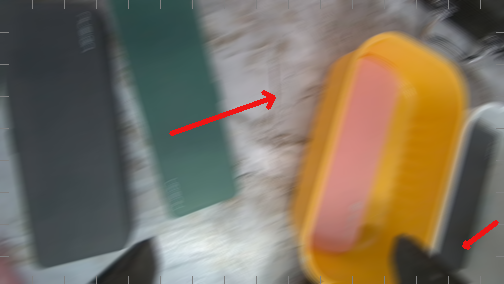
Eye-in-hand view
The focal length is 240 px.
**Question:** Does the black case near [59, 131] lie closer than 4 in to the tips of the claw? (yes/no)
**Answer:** no

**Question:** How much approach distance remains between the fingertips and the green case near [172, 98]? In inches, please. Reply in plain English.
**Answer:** 5.4 in or so.

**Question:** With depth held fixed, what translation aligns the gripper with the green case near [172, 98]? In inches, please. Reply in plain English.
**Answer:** 3.6 in left and 0.0 in up should do it.

